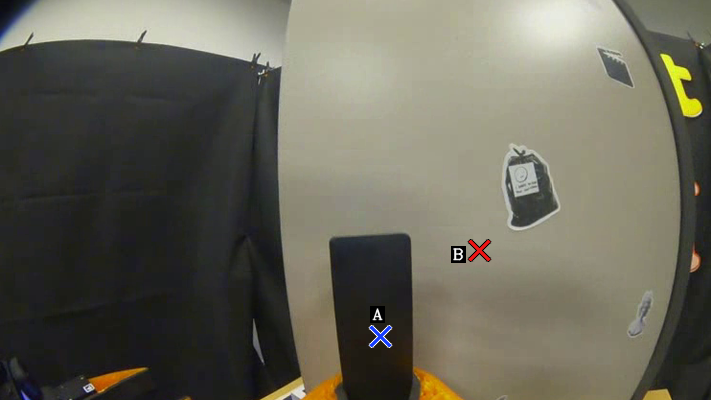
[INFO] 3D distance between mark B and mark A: 74 mm
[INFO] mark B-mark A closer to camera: Mark A
